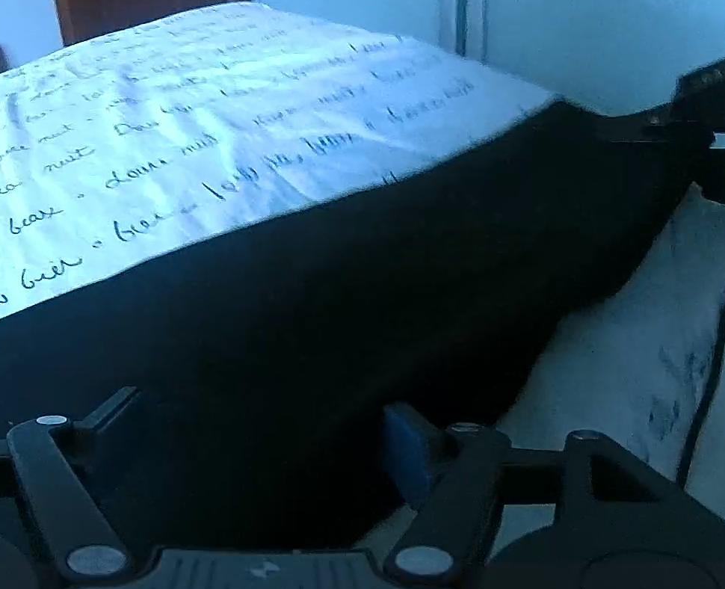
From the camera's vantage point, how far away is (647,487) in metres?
0.079

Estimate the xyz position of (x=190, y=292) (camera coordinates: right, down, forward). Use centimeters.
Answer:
(-7.5, -0.1, 23.7)

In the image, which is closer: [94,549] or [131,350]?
[94,549]

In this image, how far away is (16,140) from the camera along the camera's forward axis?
1.307ft

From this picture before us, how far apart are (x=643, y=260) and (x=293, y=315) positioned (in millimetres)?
177

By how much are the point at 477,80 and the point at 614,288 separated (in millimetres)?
257

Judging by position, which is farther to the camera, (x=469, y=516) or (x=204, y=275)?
(x=204, y=275)

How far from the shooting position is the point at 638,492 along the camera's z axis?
8.0cm

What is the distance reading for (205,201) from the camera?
30.7 cm

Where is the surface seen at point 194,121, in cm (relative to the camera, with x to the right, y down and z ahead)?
(-12.6, -13.3, 39.7)

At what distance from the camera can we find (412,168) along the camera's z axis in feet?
1.091

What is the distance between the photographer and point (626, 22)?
634 mm

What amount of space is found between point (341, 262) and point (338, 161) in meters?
0.119

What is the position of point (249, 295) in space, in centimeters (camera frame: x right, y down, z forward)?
(-4.8, 0.1, 23.4)

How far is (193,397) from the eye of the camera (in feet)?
0.628

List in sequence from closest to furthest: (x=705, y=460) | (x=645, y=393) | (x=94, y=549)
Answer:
(x=94, y=549), (x=705, y=460), (x=645, y=393)

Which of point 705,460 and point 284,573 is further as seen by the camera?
point 705,460

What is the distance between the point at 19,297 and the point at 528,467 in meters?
0.259

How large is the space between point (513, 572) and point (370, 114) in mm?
371

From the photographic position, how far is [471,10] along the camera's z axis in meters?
0.838

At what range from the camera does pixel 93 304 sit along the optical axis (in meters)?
0.232

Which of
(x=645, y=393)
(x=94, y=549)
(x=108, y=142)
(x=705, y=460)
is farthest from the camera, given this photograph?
(x=108, y=142)

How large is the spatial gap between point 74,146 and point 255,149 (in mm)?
153
